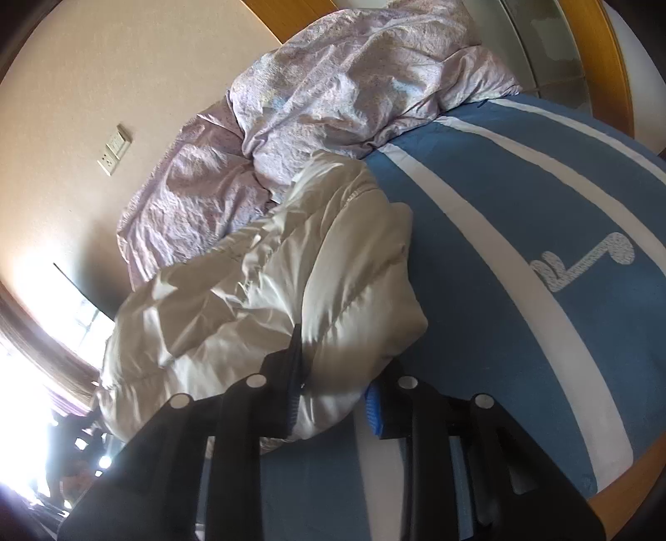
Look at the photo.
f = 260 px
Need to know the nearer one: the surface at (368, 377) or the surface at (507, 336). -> the surface at (368, 377)
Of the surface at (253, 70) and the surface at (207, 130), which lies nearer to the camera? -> the surface at (253, 70)
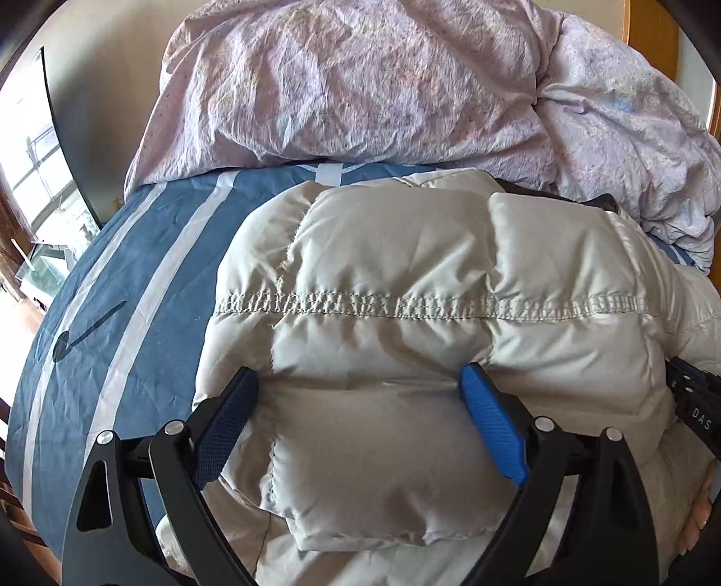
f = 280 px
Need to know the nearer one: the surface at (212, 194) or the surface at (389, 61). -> the surface at (389, 61)
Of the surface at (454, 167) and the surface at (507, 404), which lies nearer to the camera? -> the surface at (507, 404)
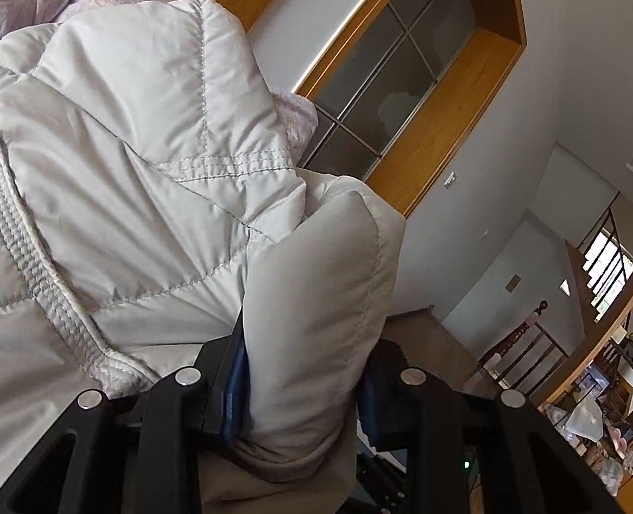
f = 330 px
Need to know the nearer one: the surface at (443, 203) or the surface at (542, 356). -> the surface at (443, 203)
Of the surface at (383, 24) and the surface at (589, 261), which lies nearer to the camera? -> the surface at (383, 24)
